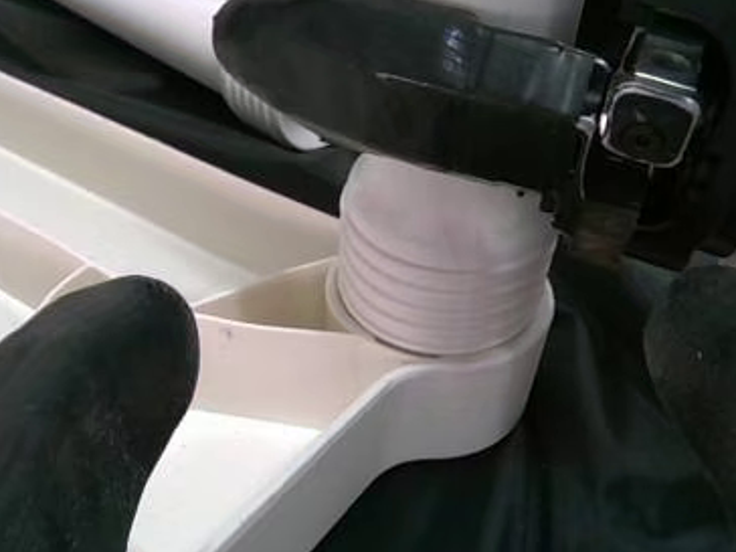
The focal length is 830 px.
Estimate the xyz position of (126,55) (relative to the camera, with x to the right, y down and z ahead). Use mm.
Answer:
(-107, -98, 364)

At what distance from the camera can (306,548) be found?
6.87 inches

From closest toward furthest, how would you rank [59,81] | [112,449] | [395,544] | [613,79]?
[112,449] < [613,79] < [395,544] < [59,81]

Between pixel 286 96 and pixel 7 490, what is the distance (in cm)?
10.4

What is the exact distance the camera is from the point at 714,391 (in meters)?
0.086

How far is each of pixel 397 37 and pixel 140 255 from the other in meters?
0.141

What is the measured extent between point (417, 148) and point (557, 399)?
0.100 metres

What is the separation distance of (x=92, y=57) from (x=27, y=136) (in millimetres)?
89

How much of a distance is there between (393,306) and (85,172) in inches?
5.30

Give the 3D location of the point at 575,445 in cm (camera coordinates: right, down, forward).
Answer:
(5.1, 4.2, 20.6)

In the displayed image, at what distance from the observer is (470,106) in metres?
0.132

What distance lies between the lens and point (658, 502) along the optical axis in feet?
0.651

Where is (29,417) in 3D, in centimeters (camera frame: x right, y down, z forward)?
(-2.7, 1.1, 6.6)

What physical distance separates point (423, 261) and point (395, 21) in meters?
0.057

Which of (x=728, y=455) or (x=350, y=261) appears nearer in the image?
(x=728, y=455)

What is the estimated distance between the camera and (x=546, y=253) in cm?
18.3

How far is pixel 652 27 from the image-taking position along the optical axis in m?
0.130

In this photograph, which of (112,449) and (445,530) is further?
(445,530)

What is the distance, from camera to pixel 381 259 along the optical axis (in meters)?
0.183

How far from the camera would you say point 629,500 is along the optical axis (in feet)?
0.646

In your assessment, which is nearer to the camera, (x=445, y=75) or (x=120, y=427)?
(x=120, y=427)

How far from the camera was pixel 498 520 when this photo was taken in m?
0.187

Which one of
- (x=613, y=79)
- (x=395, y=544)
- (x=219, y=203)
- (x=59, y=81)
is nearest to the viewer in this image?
(x=613, y=79)
